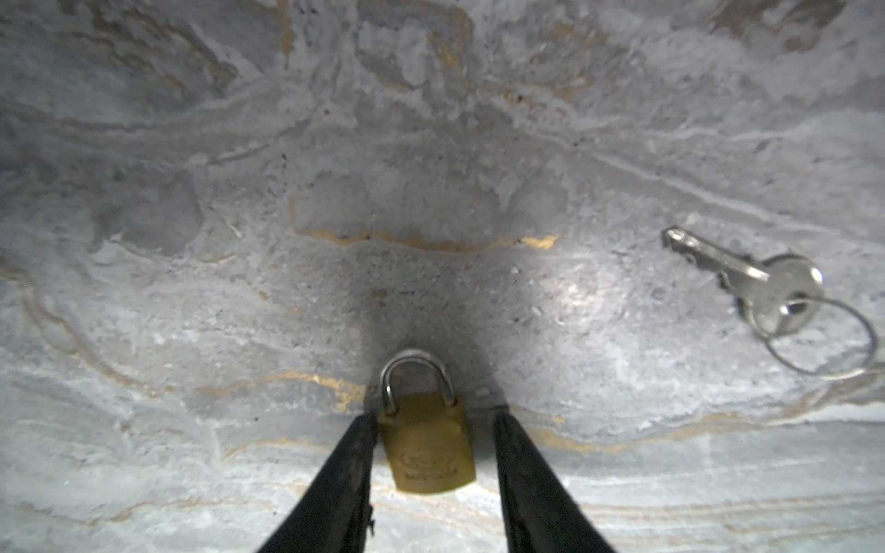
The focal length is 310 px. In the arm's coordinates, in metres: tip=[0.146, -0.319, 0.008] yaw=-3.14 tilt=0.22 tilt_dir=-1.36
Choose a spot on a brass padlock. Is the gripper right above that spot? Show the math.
Brass padlock: pixel (427, 445)
Where the gripper would land: (432, 437)
Gap right in the image ~ -0.001 m
Gap up in the image ~ 0.003 m
Image right, in the arm's axes = (cos(yaw), sin(yaw)) = (cos(-3.14), sin(-3.14)) = (-1.000, -0.002)
Image up, in the arm's axes = (-sin(yaw), cos(yaw)) = (0.002, -1.000)
Move = gap right * image right + gap up * image up = -0.001 * (-1.000, -0.002) + 0.003 * (0.002, -1.000) = (0.001, -0.003) m
Goal = tip + move = (0.146, -0.319) + (0.001, -0.003) = (0.147, -0.322) m
Distance to move = sqrt(0.001**2 + (-0.003)**2) = 0.003 m
Lined up (within 0.02 m)? 0.003 < 0.02, so yes
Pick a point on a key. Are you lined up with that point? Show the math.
Key: pixel (747, 279)
Where the gripper would land: (432, 437)
Gap right in the image ~ 0.081 m
Gap up in the image ~ 0.048 m
Image right, in the arm's axes = (cos(yaw), sin(yaw)) = (cos(-3.14), sin(-3.14)) = (-1.000, -0.002)
Image up, in the arm's axes = (-sin(yaw), cos(yaw)) = (0.002, -1.000)
Move = gap right * image right + gap up * image up = 0.081 * (-1.000, -0.002) + 0.048 * (0.002, -1.000) = (-0.081, -0.048) m
Goal = tip + move = (0.146, -0.319) + (-0.081, -0.048) = (0.065, -0.367) m
Distance to move = sqrt((-0.081)**2 + (-0.048)**2) = 0.094 m
Lined up (within 0.02 m)? 0.094 >= 0.02, so no
